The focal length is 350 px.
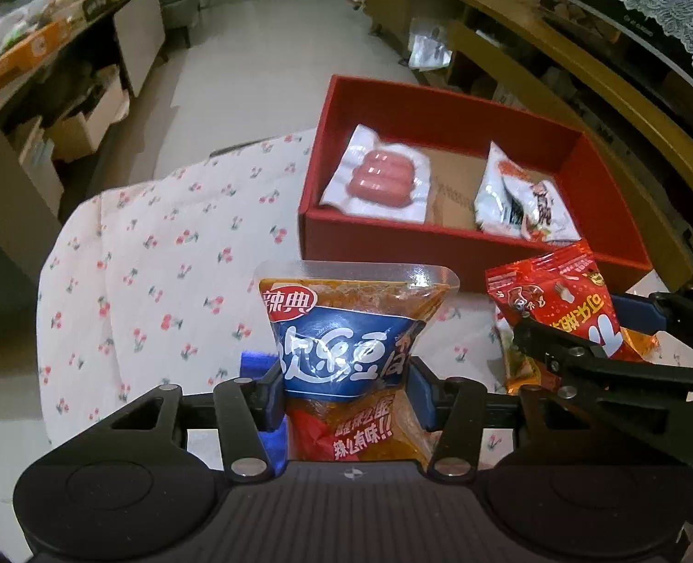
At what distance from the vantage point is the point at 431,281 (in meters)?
0.13

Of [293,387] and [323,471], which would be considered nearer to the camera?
[323,471]

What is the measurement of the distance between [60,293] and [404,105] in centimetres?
35.1

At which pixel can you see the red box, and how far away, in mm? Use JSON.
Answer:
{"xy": [446, 252], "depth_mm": 209}

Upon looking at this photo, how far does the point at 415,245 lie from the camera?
206 millimetres

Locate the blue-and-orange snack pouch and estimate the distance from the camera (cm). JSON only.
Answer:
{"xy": [349, 344], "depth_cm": 12.1}

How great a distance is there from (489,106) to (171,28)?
1398 millimetres

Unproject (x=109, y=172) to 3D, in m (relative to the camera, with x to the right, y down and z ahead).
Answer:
(-0.600, -0.278, 0.685)

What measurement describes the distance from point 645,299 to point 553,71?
47.8 cm

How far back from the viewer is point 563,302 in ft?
0.48

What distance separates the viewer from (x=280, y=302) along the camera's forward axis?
131 millimetres

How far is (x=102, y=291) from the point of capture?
0.22 metres

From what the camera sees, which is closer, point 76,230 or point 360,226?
point 360,226

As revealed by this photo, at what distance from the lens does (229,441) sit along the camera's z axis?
0.222ft

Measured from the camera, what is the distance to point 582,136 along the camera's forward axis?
0.29 metres

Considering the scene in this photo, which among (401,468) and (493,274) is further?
(493,274)

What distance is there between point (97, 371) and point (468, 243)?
0.870 feet

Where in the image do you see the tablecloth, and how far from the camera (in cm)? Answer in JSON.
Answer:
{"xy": [169, 270], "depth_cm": 24.2}

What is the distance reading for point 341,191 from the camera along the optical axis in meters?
0.23

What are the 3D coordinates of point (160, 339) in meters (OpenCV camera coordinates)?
(-0.131, 0.040, 0.214)
